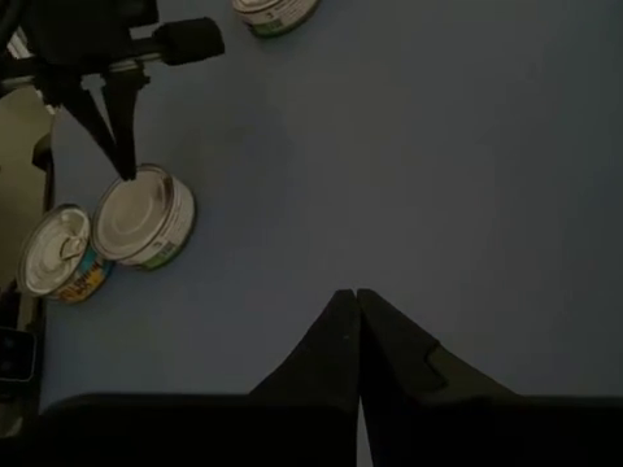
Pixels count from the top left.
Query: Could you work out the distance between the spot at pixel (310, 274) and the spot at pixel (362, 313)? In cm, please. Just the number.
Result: 19.9
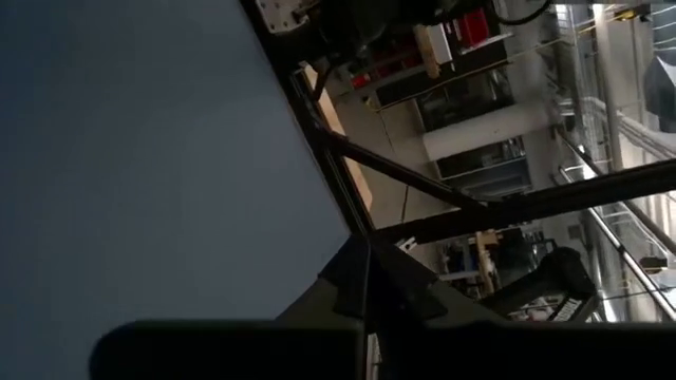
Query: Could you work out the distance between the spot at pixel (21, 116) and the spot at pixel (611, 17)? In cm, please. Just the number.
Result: 448.6
